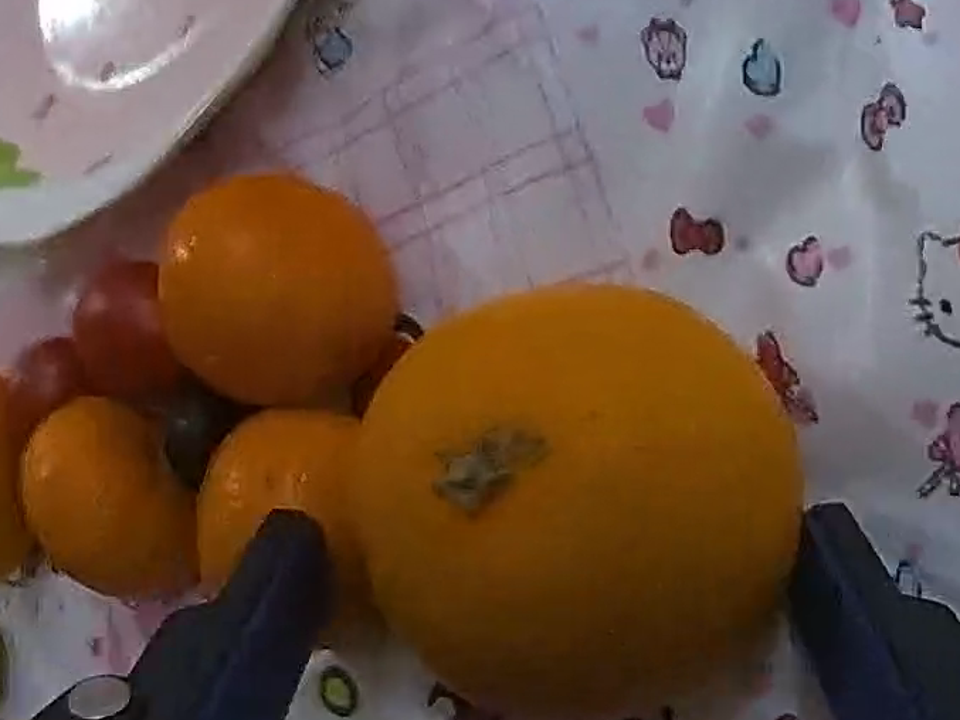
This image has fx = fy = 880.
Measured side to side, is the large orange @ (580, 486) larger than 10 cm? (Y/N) N
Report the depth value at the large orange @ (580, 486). 9.5 cm
